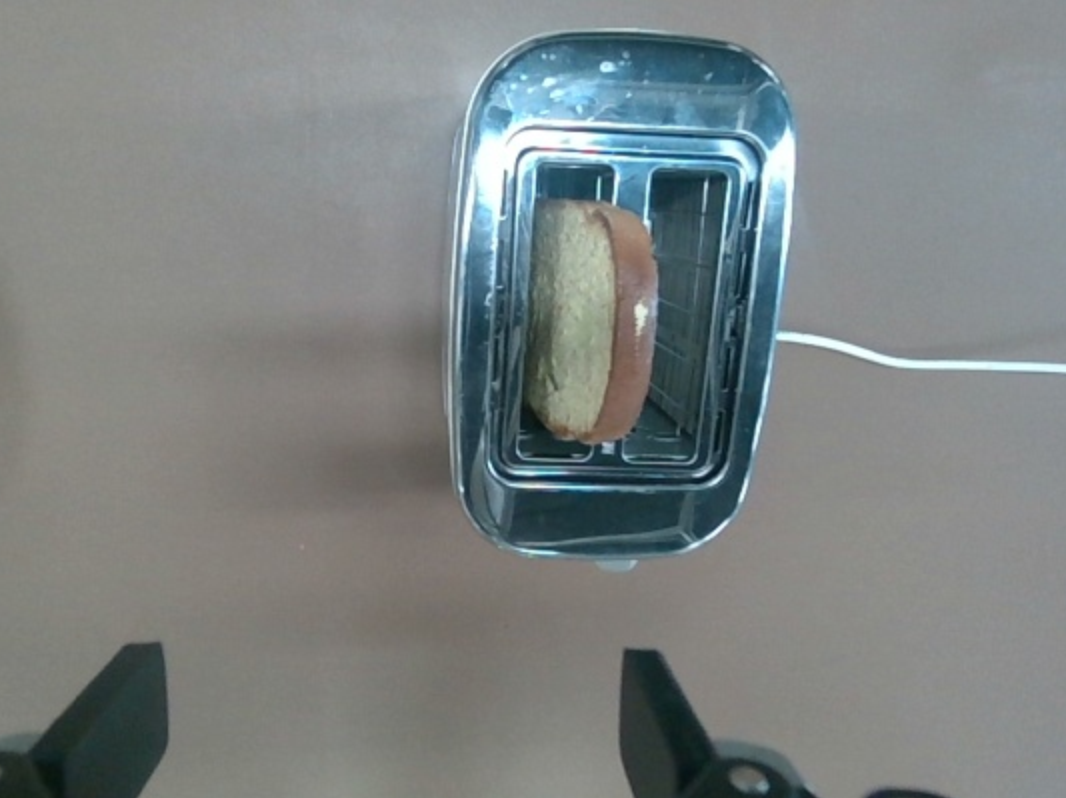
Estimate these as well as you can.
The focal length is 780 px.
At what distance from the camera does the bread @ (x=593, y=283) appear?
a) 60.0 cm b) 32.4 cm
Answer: b)
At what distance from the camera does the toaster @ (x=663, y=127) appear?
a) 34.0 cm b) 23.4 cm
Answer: a)
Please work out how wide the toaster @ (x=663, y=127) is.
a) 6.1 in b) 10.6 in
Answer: a)
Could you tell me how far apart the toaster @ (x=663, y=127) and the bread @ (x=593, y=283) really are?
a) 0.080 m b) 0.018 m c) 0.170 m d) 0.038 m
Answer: a)
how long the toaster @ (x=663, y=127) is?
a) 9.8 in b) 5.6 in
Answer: a)
